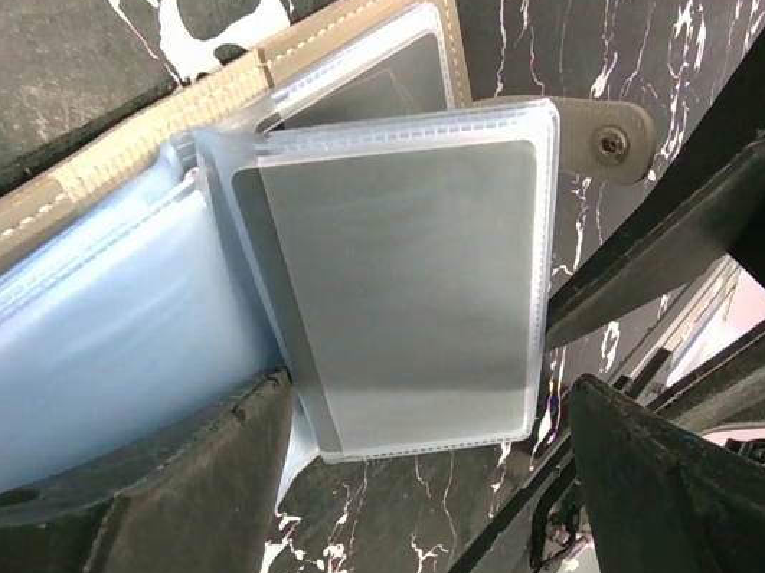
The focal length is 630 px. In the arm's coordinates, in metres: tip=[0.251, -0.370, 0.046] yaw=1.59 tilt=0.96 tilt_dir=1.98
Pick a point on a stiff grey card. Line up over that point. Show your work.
Stiff grey card: at (414, 305)
Spot straight below the gripper: (426, 383)
Gap right in the image ≈ -0.007 m
Gap up in the image ≈ 0.027 m
Image right, in the arm's axes = (cos(yaw), sin(yaw)) = (cos(1.59), sin(1.59)) = (-0.019, 1.000)
Image up, in the arm's axes = (-sin(yaw), cos(yaw)) = (-1.000, -0.019)
Move = gap right × image right + gap up × image up = -0.007 × (-0.019, 1.000) + 0.027 × (-1.000, -0.019) = (-0.027, -0.008) m
Goal = tip + move = (0.251, -0.370) + (-0.027, -0.008) = (0.224, -0.378) m
Length of the move = √((-0.027)² + (-0.008)²) = 0.028 m
Lined up already (within 0.02 m)? 0.028 ≥ 0.02, so no
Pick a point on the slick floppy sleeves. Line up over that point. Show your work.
Slick floppy sleeves: at (55, 376)
Spot straight below the gripper: (426, 383)
Gap right in the image ≈ -0.066 m
Gap up in the image ≈ 0.032 m
Image right, in the arm's axes = (cos(yaw), sin(yaw)) = (cos(1.59), sin(1.59)) = (-0.019, 1.000)
Image up, in the arm's axes = (-sin(yaw), cos(yaw)) = (-1.000, -0.019)
Move = gap right × image right + gap up × image up = -0.066 × (-0.019, 1.000) + 0.032 × (-1.000, -0.019) = (-0.031, -0.067) m
Goal = tip + move = (0.251, -0.370) + (-0.031, -0.067) = (0.220, -0.437) m
Length of the move = √((-0.031)² + (-0.067)²) = 0.074 m
Lined up already (within 0.02 m)? 0.074 ≥ 0.02, so no
